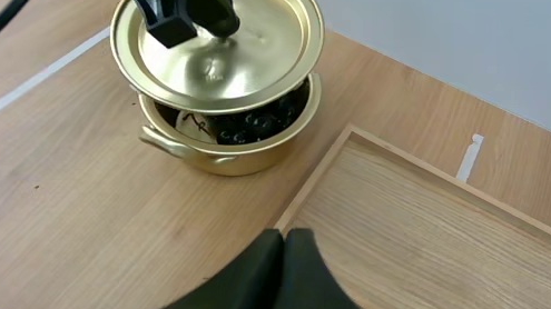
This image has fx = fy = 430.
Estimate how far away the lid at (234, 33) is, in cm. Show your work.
True size ≈ 16.8 cm
Endpoints: (126, 77), (314, 1)
Size in pixels = √((314 - 126)² + (77 - 1)²) = 203 px
Distance from the camera = focal length · true size / size in pixels = 430 · 16.8 / 203 = 35.6 cm
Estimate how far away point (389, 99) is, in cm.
51.0
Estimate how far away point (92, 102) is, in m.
0.448
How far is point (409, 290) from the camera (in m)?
0.365
